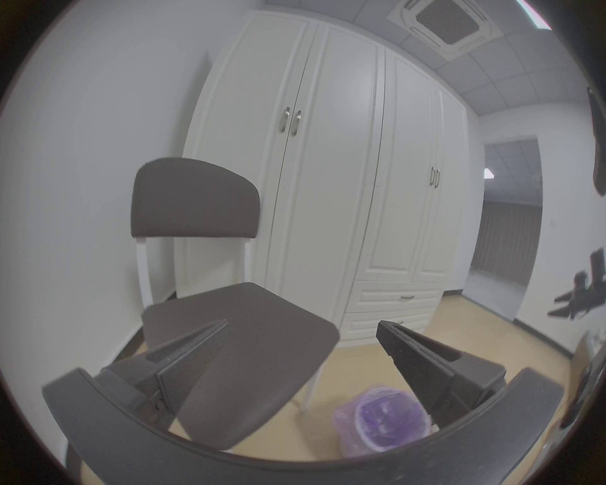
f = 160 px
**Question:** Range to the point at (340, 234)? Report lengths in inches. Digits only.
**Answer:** 27

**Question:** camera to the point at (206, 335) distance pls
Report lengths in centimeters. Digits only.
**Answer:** 7

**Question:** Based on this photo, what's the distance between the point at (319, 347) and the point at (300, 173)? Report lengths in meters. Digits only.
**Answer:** 0.57

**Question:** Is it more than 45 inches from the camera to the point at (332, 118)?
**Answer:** No.

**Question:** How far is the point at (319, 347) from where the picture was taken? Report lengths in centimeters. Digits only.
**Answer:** 31

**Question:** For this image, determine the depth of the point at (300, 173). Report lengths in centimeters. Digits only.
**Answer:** 60

